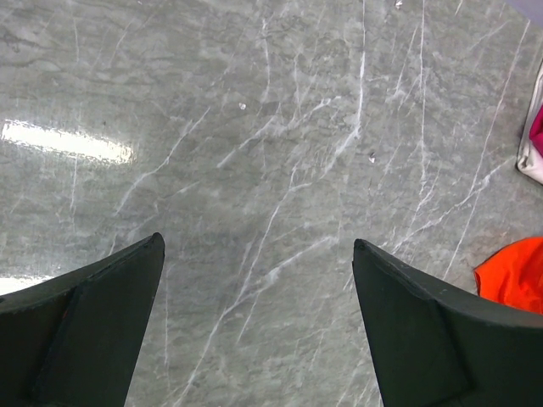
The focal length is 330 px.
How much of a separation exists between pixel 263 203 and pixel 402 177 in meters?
0.20

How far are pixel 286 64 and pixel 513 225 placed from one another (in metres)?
0.48

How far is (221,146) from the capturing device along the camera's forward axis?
0.33 metres

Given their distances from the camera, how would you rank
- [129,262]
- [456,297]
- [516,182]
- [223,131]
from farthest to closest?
[516,182] > [223,131] > [129,262] > [456,297]

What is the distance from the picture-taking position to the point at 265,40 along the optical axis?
0.34 meters

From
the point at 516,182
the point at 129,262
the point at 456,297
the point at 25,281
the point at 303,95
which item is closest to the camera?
the point at 456,297

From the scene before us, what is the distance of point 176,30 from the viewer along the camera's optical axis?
0.30m

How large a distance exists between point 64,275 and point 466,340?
0.10 meters

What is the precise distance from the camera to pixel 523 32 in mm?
526

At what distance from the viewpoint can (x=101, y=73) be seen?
278 mm

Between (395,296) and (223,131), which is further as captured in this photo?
(223,131)

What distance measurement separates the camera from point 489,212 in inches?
20.51

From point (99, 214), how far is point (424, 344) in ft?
0.91

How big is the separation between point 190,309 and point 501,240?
1.660 feet

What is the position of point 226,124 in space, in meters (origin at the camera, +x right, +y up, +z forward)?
(-0.044, 0.081, 0.328)

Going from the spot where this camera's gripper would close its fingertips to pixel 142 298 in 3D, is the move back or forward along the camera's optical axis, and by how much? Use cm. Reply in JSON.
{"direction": "back", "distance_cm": 2.4}

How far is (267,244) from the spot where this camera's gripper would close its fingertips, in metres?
0.21

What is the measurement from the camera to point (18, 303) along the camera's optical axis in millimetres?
73

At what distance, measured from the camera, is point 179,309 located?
0.32 m

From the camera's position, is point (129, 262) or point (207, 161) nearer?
point (129, 262)

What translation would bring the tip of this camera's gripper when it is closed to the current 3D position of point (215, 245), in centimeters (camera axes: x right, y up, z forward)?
(-4.9, -2.2, 18.2)

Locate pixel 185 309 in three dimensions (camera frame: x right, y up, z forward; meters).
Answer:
(-0.083, -0.102, 0.323)

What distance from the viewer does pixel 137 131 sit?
294 millimetres

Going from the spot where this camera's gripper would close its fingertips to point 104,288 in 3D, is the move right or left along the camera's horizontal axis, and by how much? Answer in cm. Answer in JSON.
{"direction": "left", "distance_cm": 4.3}

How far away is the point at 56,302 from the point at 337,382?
41.1cm

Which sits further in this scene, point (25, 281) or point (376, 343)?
point (25, 281)

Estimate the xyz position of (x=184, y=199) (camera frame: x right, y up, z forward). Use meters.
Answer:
(-0.081, 0.006, 0.316)
